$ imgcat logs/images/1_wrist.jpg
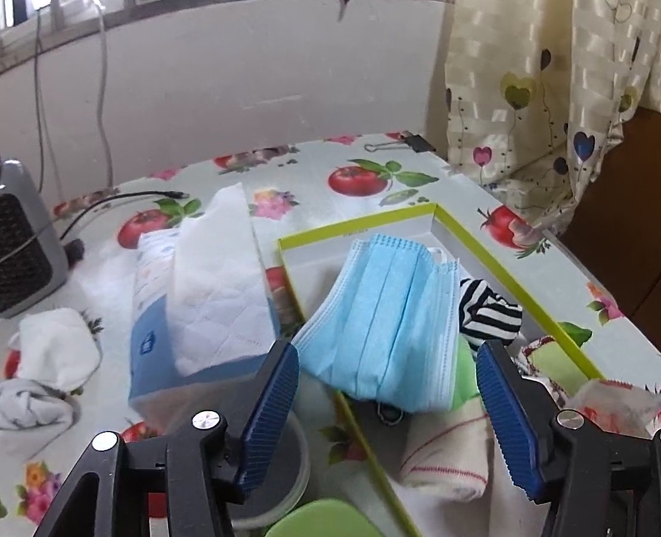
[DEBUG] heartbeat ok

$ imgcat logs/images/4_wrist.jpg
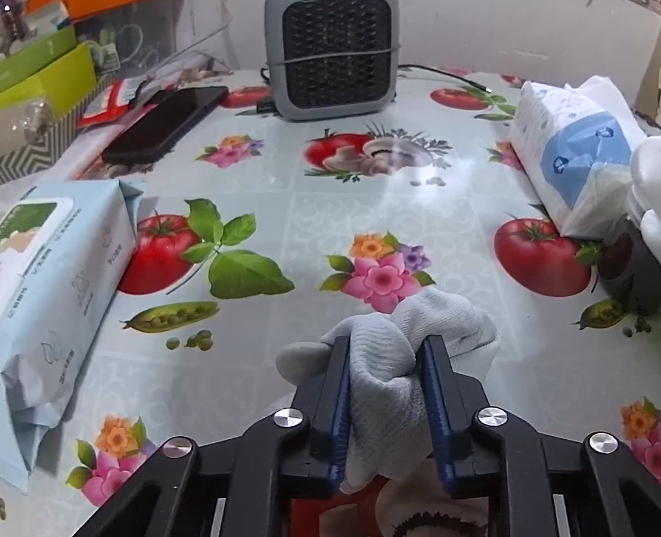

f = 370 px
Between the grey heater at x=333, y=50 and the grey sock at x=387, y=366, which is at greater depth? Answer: the grey heater
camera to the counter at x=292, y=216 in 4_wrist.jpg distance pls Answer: 226 mm
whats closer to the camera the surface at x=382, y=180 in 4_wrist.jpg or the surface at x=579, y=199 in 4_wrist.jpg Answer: the surface at x=579, y=199 in 4_wrist.jpg
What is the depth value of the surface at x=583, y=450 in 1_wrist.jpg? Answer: 57 mm
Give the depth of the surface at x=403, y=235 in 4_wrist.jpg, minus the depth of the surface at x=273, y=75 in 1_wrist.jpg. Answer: -339 mm
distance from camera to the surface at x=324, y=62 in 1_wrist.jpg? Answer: 557 mm
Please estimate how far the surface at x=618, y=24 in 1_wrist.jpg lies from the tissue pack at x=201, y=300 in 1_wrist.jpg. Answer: 852 mm
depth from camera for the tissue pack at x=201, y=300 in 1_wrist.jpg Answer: 195 mm
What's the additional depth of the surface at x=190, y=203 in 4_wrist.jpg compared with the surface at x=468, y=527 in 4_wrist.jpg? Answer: 136 mm
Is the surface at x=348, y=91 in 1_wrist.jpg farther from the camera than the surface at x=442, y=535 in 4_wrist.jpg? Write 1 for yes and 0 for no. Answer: 1
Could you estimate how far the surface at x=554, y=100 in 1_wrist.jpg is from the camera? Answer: 557 mm
